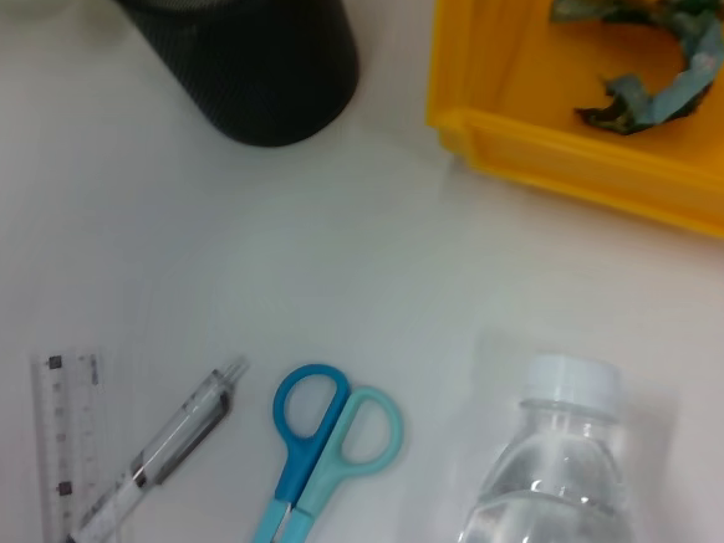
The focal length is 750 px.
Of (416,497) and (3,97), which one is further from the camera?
(3,97)

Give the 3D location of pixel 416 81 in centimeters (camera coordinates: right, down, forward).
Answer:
(2.5, -8.7, 34.4)

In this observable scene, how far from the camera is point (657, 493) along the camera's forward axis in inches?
10.97

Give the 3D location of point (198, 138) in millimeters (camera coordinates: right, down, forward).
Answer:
(-76, -62, 354)

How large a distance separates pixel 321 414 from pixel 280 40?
147mm

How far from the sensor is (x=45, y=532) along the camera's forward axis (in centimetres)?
30.7

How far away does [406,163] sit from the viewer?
333 millimetres

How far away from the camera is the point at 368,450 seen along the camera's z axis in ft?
0.99

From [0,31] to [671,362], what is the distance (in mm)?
355

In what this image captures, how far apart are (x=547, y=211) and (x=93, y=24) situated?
24.3cm

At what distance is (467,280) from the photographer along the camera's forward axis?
1.029 feet

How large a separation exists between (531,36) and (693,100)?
0.265ft

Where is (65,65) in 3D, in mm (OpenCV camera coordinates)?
(-146, -102, 378)

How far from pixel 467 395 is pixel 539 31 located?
16.6cm

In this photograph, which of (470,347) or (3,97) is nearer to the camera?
(470,347)

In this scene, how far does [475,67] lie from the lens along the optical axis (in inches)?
10.79

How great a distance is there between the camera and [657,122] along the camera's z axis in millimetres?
286

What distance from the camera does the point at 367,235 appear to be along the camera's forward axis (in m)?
0.33

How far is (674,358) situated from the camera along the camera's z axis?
0.29 m

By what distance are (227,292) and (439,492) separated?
0.403ft
